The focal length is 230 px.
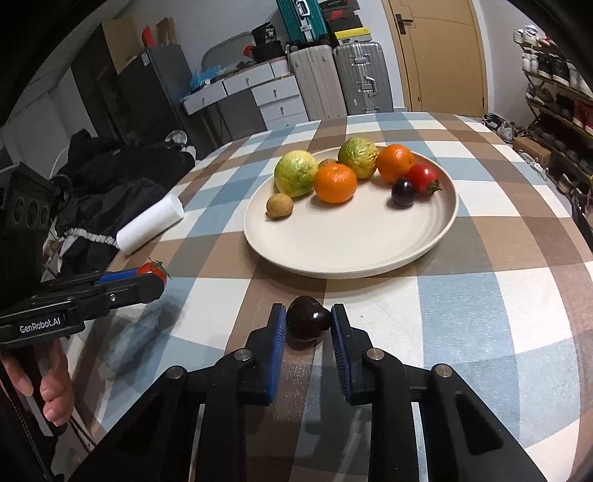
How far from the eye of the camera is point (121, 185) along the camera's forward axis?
1.655 ft

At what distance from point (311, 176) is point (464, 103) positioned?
2.440m

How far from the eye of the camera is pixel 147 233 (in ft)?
0.947

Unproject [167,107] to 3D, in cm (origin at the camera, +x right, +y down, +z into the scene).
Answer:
(-123.8, -131.6, 140.6)

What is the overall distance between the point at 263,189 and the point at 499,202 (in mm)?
261

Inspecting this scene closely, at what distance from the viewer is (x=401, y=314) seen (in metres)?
0.134

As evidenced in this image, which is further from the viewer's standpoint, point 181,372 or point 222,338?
point 222,338

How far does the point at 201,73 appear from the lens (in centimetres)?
141.3

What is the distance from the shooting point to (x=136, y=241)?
0.939 feet

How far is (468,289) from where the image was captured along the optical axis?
0.423 feet

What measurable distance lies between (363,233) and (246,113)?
2.304 metres

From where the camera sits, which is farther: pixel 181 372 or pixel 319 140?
pixel 319 140

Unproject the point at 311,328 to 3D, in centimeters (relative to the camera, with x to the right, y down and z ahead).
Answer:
(0.2, 4.0, 12.2)

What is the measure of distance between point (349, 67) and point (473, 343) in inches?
67.85

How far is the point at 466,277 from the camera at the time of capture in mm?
135

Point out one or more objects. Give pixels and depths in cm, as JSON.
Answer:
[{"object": "glossy dark round fruit", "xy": [308, 322], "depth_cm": 12.2}, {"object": "cream plate", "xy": [352, 256], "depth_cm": 17.3}]

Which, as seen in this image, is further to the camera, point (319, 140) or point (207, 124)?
point (207, 124)

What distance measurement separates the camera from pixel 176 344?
160mm
